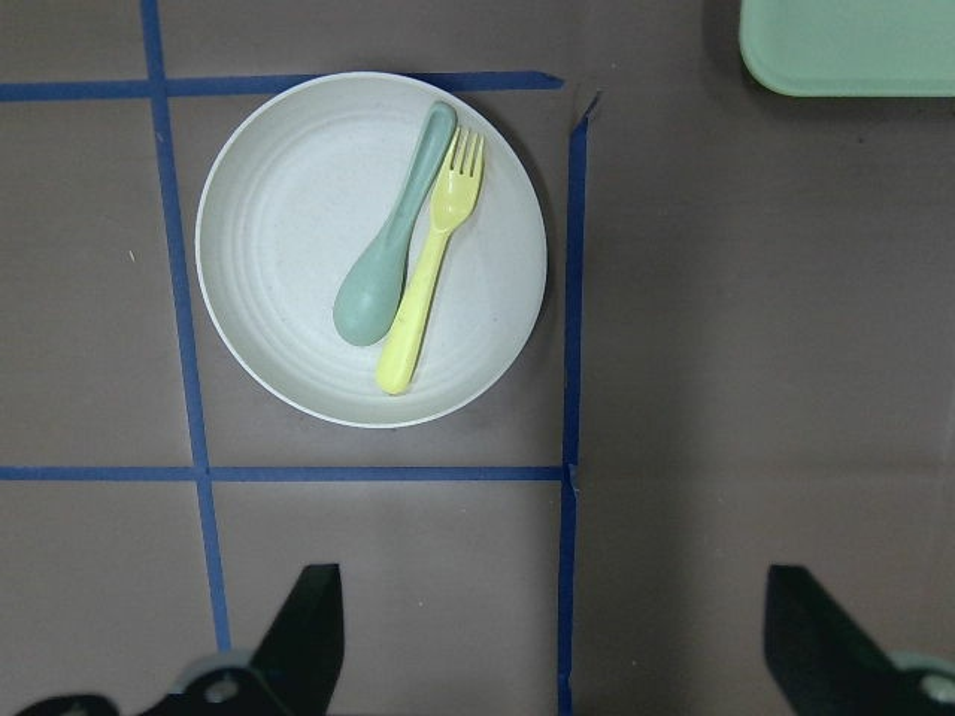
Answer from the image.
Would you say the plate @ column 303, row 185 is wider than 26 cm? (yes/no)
No.
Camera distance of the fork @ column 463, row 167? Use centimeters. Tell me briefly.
Looking through the camera, the fork @ column 463, row 167 is about 39.6 cm away.
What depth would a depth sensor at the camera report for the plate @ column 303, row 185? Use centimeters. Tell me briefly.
The plate @ column 303, row 185 is at a depth of 41.2 cm.
